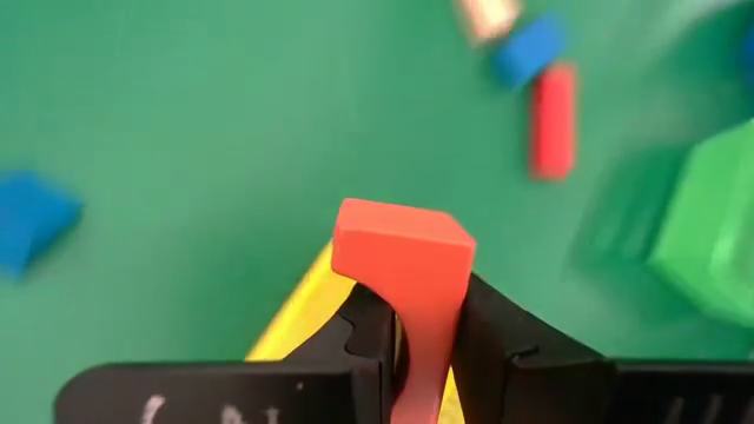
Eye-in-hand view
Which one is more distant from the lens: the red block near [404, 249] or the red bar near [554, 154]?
I think the red bar.

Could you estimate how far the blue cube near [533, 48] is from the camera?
About 25.5 centimeters.

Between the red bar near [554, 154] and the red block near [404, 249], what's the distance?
That's roughly 23.0 centimeters.

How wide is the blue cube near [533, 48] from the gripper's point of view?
I'd say 3.1 centimeters.

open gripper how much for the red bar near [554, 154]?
Approximately 2.9 centimeters.

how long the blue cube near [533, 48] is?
About 5.3 centimeters, I think.

